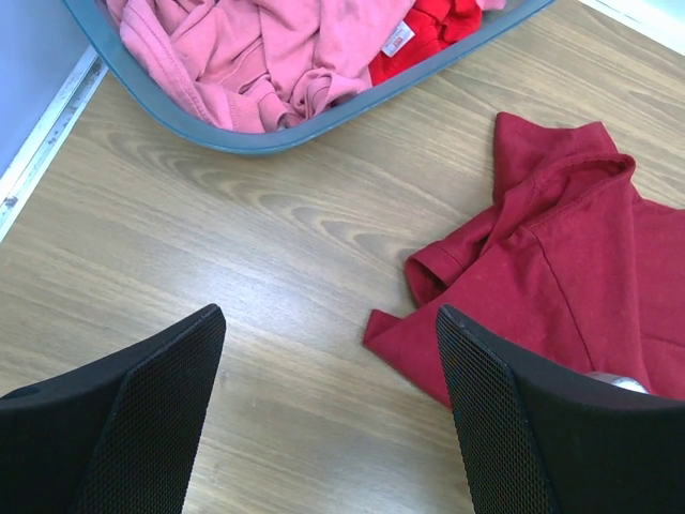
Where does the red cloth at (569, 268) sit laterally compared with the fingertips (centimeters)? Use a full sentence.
The lateral shift required before the jaws line up with the red cloth at (569, 268) is 16.9 cm right.
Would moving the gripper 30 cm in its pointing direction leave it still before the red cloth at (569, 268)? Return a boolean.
false
